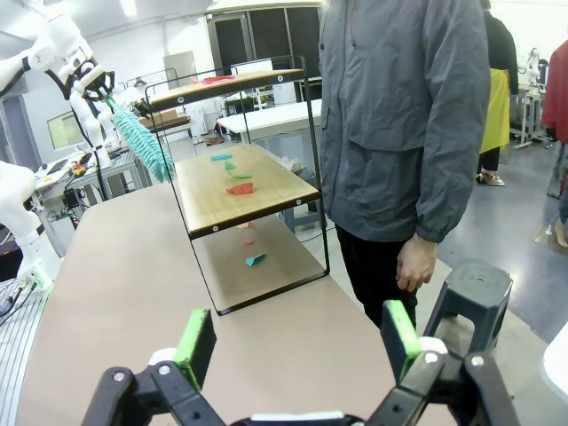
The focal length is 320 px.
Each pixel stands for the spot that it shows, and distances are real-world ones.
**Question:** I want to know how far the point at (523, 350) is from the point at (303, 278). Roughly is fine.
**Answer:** Approximately 120 centimetres.

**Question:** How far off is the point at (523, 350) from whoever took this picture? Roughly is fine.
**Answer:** Approximately 103 centimetres.

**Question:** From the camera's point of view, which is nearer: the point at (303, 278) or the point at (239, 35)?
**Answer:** The point at (303, 278).

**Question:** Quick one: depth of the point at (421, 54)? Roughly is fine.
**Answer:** Approximately 47 centimetres.

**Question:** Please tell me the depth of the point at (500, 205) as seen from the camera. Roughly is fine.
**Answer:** Approximately 212 centimetres.

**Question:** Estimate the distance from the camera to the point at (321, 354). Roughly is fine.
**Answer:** Approximately 41 centimetres.

